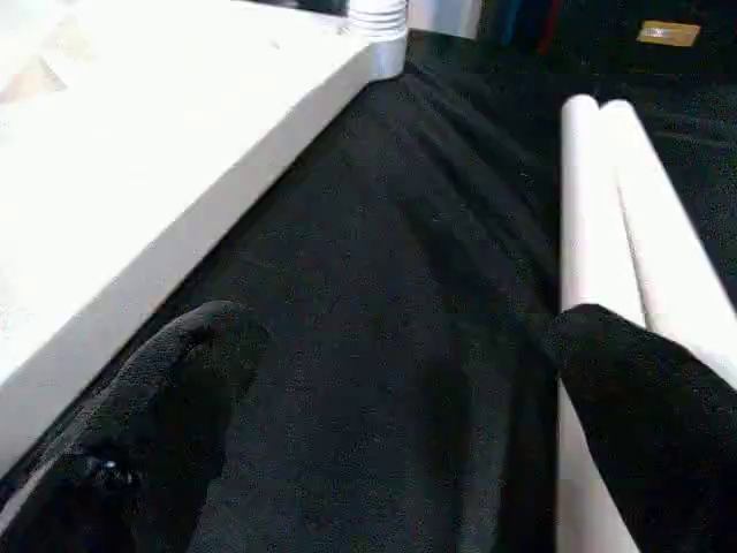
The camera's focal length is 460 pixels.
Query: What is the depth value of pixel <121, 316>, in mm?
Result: Roughly 208 millimeters.
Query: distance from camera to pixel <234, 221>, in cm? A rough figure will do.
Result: It's 27 centimeters away.
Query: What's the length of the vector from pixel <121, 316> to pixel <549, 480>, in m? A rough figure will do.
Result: They're about 0.20 meters apart.
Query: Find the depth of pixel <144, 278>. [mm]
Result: Looks like 217 millimeters.
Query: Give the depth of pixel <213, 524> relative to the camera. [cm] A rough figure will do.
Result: It's 16 centimeters away.
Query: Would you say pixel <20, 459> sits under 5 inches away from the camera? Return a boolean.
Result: False
